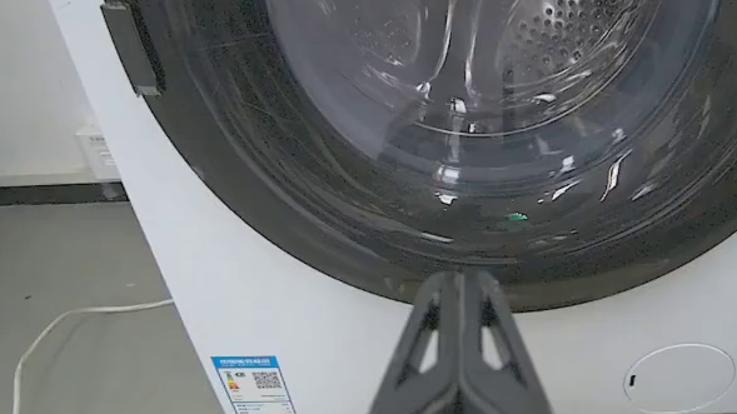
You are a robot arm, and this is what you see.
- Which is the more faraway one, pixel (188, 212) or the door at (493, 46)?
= pixel (188, 212)
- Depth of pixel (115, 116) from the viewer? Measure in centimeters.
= 50.4
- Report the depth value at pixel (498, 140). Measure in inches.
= 19.5
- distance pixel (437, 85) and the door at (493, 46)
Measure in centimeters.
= 5.3
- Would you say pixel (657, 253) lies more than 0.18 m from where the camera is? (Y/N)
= Y
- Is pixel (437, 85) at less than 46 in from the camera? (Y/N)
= Y
